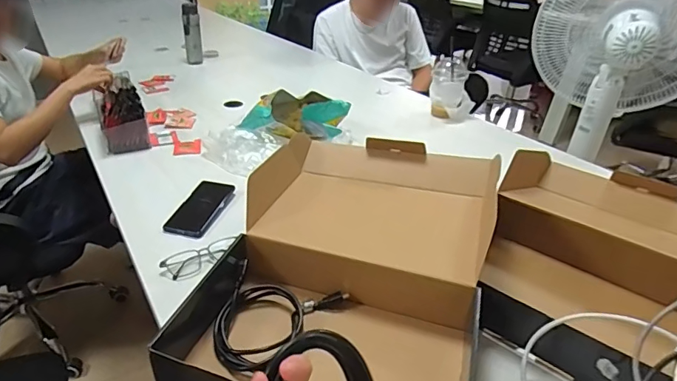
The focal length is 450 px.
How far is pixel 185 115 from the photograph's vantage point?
4.032 feet

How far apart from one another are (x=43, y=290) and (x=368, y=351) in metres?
1.427

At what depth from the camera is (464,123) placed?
4.255 ft

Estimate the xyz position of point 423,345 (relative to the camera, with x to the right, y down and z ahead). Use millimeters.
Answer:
(110, 205, 610)

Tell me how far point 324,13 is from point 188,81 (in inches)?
27.16

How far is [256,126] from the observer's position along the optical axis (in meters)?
1.102

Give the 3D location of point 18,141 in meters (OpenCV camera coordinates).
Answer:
(-0.797, -0.122, 1.048)

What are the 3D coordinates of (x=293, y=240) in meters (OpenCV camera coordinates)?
(-0.069, 0.075, 0.667)

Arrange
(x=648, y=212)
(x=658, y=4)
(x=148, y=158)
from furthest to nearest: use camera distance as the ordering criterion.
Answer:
(x=658, y=4), (x=148, y=158), (x=648, y=212)

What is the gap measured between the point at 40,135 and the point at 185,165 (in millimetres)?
413

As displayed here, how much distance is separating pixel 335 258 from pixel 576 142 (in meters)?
1.000

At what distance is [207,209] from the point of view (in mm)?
829

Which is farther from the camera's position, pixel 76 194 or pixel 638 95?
pixel 638 95

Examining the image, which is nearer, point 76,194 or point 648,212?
point 648,212

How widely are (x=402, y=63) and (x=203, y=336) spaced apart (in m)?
1.696

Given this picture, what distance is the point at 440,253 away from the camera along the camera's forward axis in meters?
0.650

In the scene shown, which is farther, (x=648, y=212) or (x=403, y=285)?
(x=648, y=212)

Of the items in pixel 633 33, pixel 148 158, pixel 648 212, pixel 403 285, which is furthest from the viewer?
pixel 633 33

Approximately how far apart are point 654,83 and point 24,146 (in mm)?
1667

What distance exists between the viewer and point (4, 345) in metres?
1.345

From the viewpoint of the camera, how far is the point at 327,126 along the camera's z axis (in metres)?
1.104

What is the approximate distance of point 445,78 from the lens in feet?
4.220

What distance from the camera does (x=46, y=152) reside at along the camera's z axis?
4.260ft
